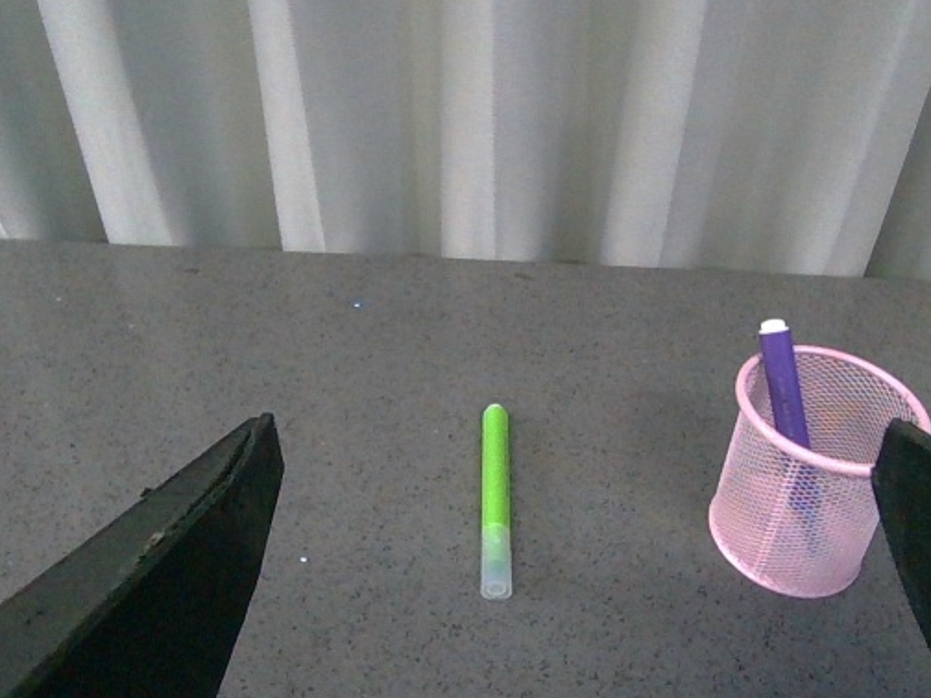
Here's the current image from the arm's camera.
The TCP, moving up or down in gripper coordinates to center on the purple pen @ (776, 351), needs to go 14.3 cm down.
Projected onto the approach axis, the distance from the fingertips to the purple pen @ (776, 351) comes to 23.1 cm.
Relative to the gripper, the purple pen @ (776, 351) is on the right.
